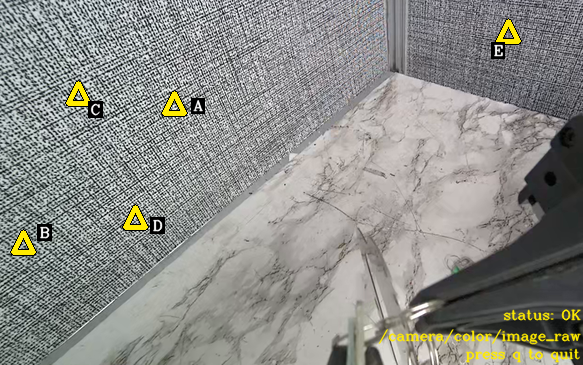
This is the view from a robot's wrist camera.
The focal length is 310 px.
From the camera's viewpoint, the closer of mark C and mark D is mark C.
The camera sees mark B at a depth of 0.418 m.
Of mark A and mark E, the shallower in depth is mark A.
